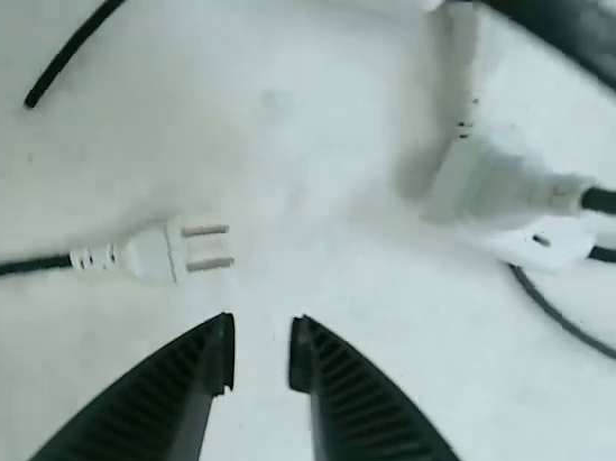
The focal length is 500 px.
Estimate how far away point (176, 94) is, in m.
0.160
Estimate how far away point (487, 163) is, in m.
0.154
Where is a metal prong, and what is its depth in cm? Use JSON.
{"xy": [218, 263], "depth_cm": 17.5}
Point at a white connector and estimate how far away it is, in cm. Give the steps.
Pixel: (161, 255)
Opposite edges: (75, 268), (223, 244)
Apparent span = sqrt((223 - 75)**2 + (268 - 244)**2) = 150 px
Physical span ~ 5.1 cm
Depth = focal length * physical span / apparent span = 500 * 5.1 / 150 = 17.0 cm
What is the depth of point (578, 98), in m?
0.169
